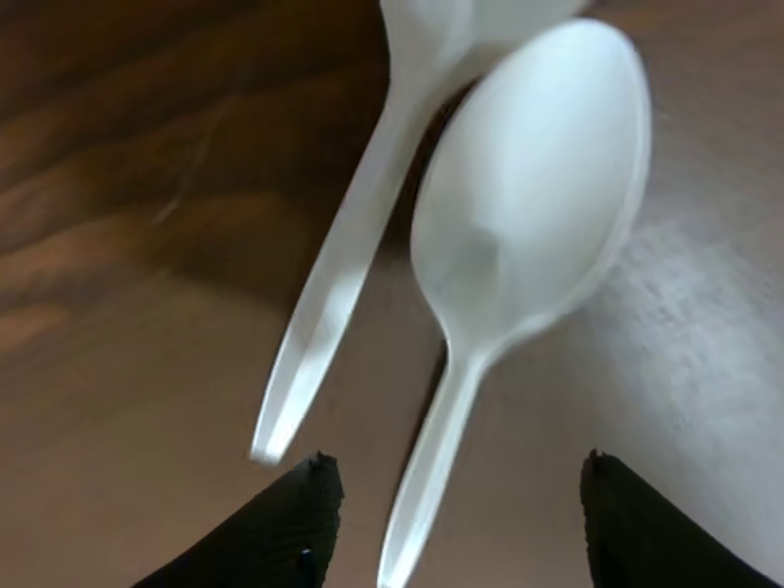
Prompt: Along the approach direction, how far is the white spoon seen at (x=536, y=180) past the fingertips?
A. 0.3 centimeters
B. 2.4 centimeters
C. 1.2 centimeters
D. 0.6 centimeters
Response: B

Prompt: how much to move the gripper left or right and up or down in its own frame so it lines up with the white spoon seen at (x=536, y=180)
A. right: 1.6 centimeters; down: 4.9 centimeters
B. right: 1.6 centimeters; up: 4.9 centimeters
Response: B

